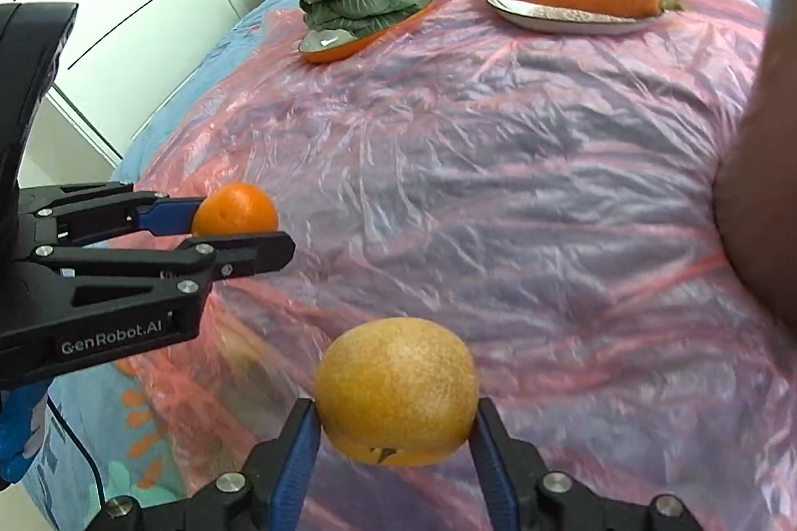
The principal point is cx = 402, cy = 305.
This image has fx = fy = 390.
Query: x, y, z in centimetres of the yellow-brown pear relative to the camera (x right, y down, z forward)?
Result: 0.1, 2.1, 9.7
